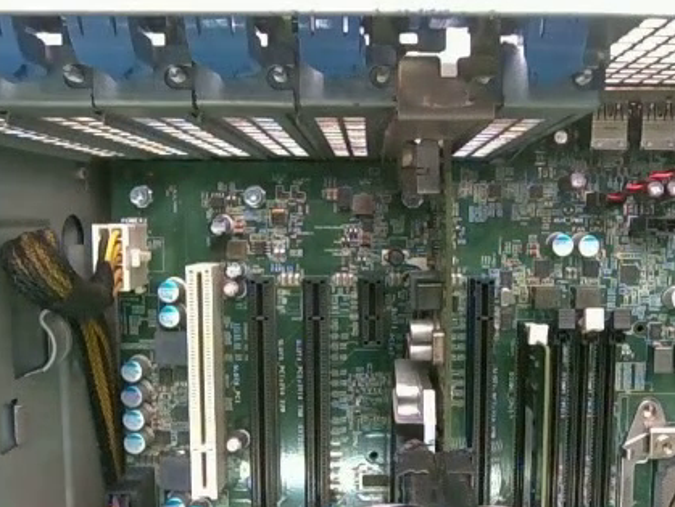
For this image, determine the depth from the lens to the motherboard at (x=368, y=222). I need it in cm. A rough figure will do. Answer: 24 cm
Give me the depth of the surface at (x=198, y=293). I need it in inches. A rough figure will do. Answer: 9 in
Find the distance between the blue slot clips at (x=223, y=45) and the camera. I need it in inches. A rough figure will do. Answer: 5 in
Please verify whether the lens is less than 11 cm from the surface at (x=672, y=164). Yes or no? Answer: no
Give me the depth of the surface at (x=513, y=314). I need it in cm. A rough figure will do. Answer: 24 cm
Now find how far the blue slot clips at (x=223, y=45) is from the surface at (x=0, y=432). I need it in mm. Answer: 132 mm
